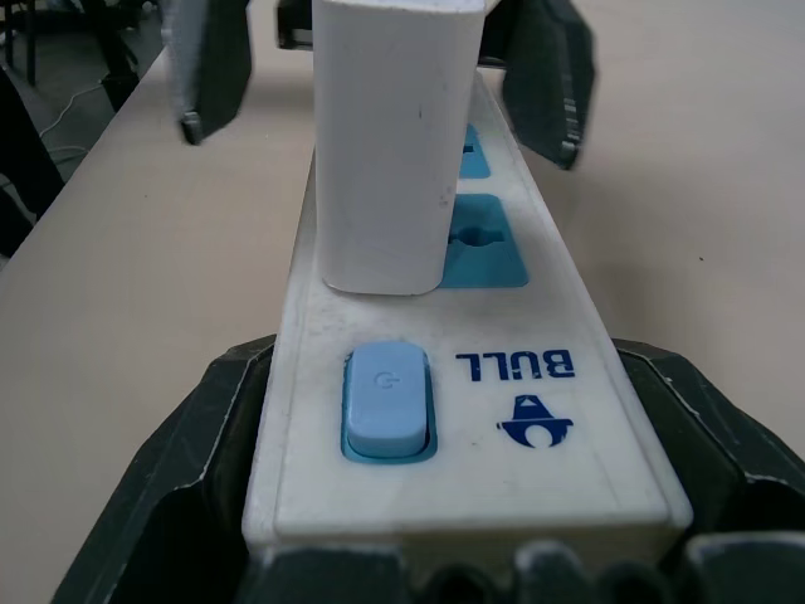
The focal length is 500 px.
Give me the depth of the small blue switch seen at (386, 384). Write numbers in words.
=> three inches
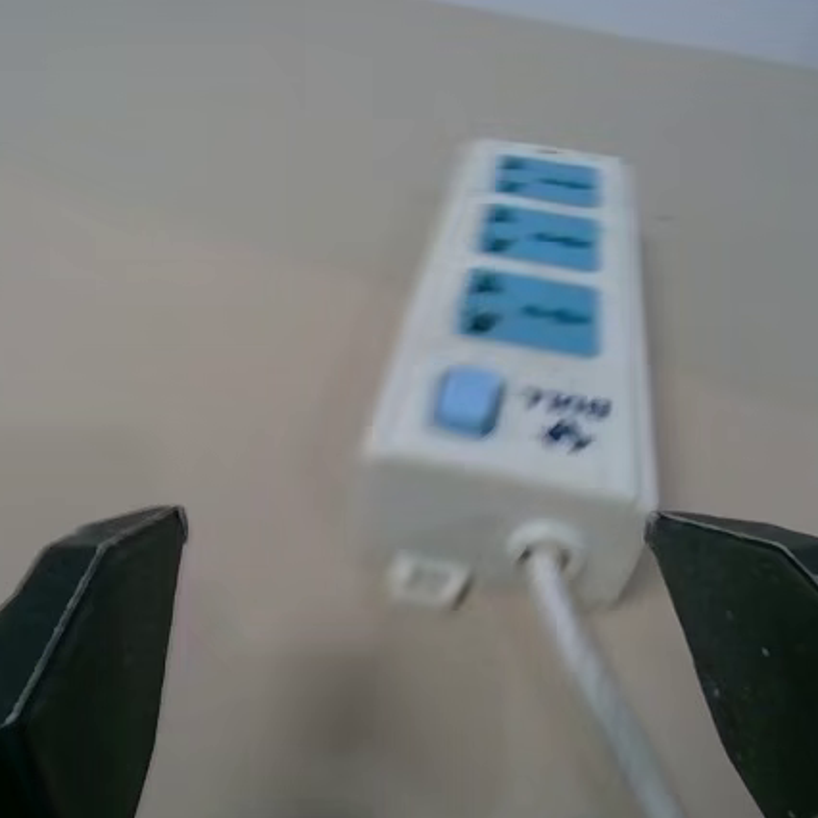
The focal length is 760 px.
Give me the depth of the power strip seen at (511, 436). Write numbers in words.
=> six inches
